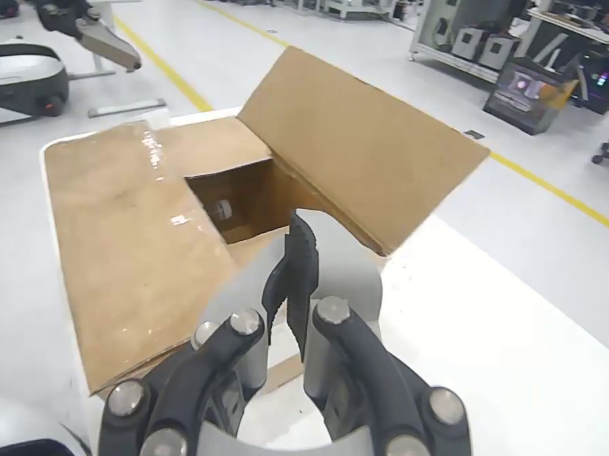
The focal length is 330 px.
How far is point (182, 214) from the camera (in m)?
0.30
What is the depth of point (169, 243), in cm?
27.9
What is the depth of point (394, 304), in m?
0.45
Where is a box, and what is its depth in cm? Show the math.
Location: (156, 217)
Opposite edges: (63, 273), (413, 108)
Size in the image = √((413 - 63)² + (273 - 108)²) = 387 px
True size ≈ 34.5 cm
Distance = focal length × true size / size in the image = 330 × 34.5 / 387 = 29.4 cm
